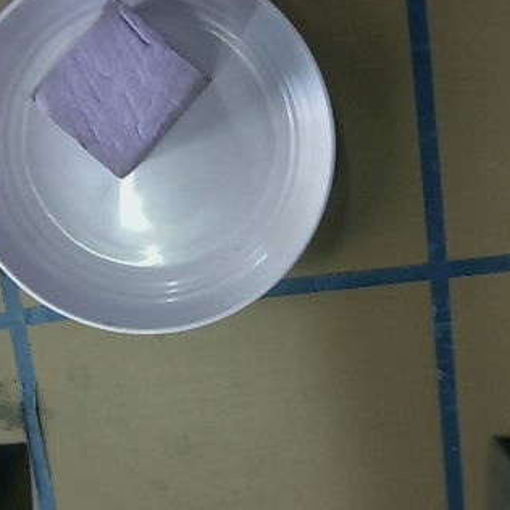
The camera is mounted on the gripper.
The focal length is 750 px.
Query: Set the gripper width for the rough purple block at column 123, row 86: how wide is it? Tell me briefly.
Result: Looks like 5.9 cm.
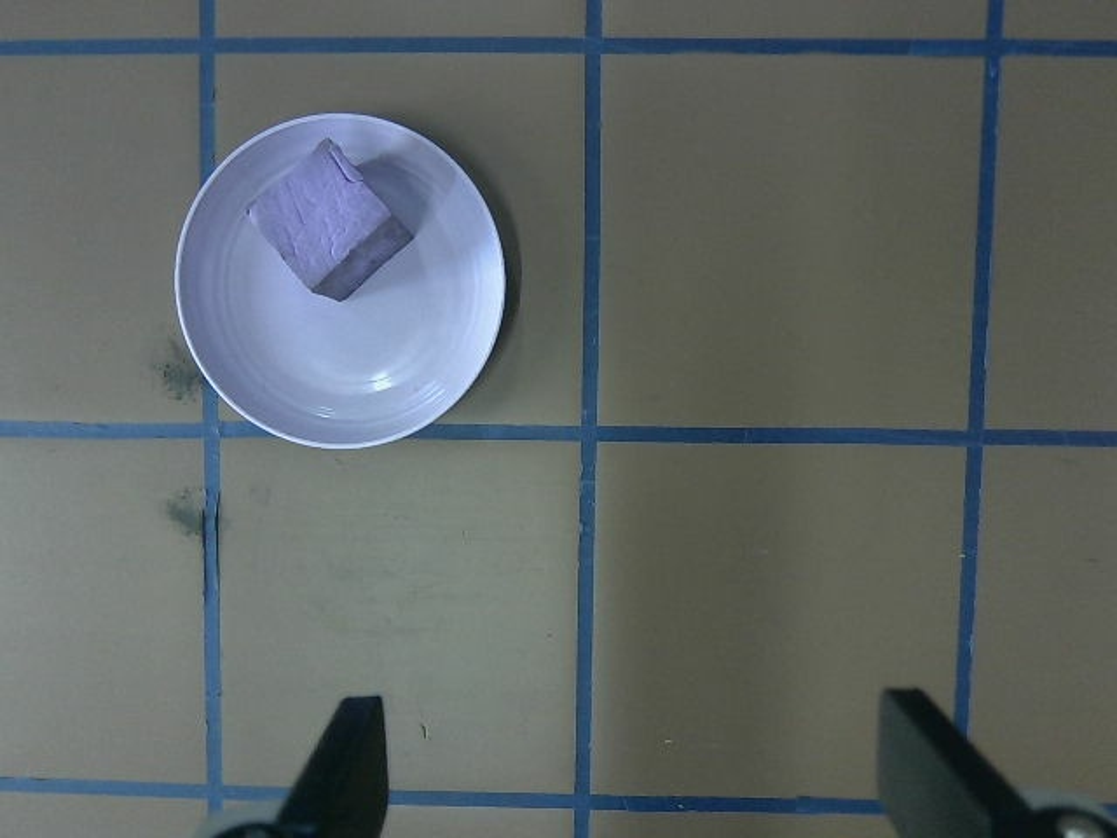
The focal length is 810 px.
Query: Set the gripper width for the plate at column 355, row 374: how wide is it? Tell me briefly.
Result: Looks like 19.7 cm.
